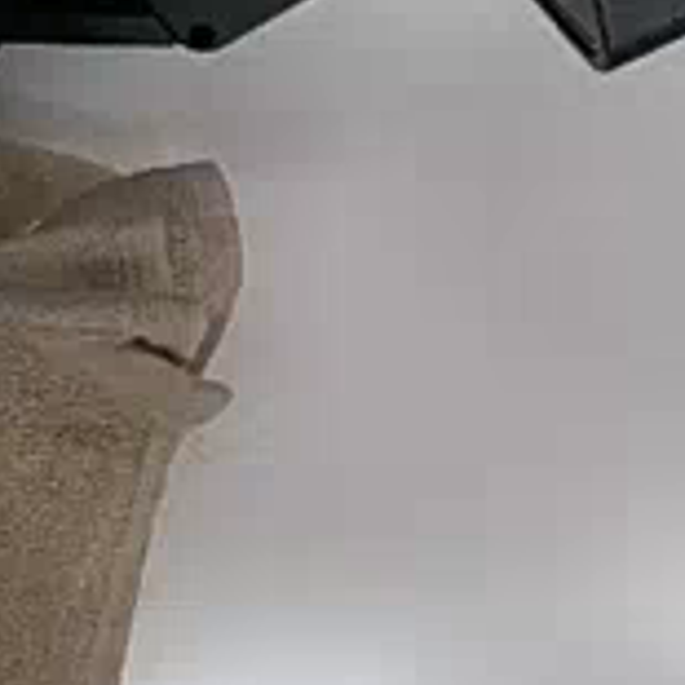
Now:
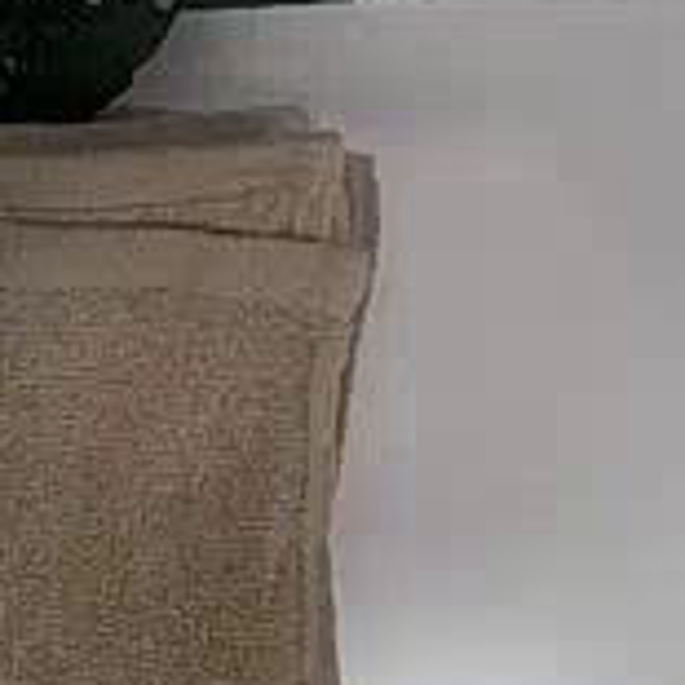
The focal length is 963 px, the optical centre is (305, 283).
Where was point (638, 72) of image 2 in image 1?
[439, 156]
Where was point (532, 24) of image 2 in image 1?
[338, 101]
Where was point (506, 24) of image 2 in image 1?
[312, 98]
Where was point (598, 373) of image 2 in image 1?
[371, 431]
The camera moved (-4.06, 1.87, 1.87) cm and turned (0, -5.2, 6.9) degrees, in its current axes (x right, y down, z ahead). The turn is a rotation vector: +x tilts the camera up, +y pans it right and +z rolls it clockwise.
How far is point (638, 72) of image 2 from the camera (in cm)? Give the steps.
Same point in image 1: (439, 156)
Lens distortion: small
With the camera's turn undone = (439, 156) rotated by (0, 5.2, -6.9) degrees = (513, 133)
Shift in x = 513 - 638 = -125 px
Pixels from centre = 513 - 305 = 208 px
Depth = (focal length × move right - pixels from centre × move ahead) / shift = (963 × (-4.06) - 208 × 1.87) / (-125) = (-3909.78 - 388.96) / (-125) = -4298.74 / (-125) = 34.4 cm
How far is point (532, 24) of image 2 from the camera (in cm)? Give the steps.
Same point in image 1: (338, 101)
Lens distortion: small
With the camera's turn undone = (338, 101) rotated by (0, 5.2, -6.9) degrees = (403, 92)
Shift in x = 403 - 532 = -129 px
Pixels from centre = 403 - 305 = 98 px
Depth = (focal length × move right - pixels from centre × move ahead) / shift = (963 × (-4.06) - 98 × 1.87) / (-129) = (-3909.78 - 183.26) / (-129) = -4093.04 / (-129) = 31.7 cm
